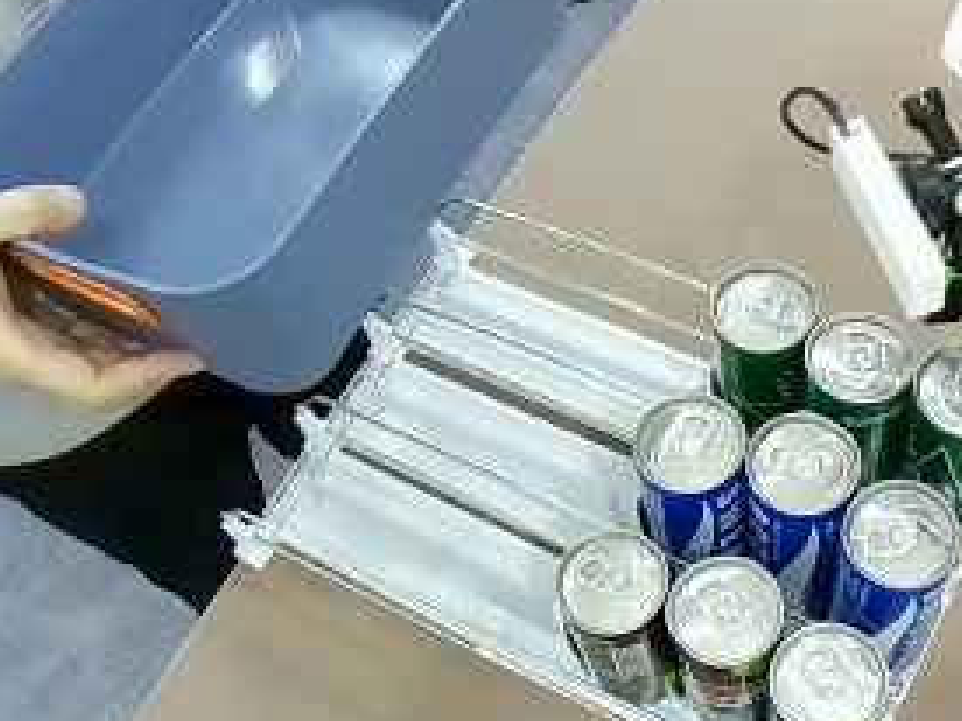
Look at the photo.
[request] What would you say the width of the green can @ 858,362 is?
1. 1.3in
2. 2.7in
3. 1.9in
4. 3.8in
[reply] 3. 1.9in
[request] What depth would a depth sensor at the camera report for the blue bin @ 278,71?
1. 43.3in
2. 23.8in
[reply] 2. 23.8in
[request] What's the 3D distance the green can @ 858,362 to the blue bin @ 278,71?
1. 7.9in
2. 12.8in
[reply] 2. 12.8in
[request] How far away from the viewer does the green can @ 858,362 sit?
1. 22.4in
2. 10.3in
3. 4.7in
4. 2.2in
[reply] 1. 22.4in
